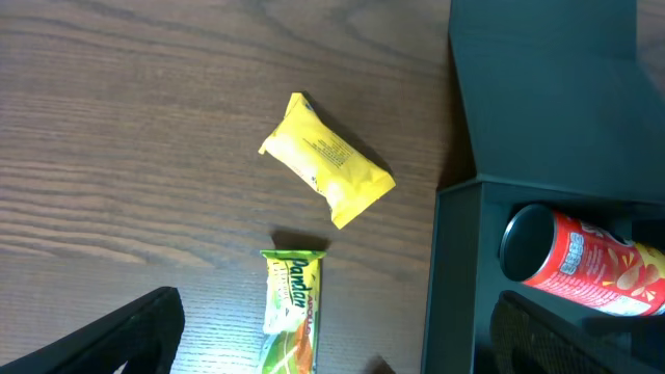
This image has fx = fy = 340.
Reading the photo row by row from the top, which of the yellow Apollo packet at x=343, y=176 or the green packet at x=294, y=265 would you reach first? Answer: the yellow Apollo packet
With pixel rows counted downward from the top edge, which has the smaller row number, the green packet at x=294, y=265 or the yellow Apollo packet at x=343, y=176? Answer: the yellow Apollo packet
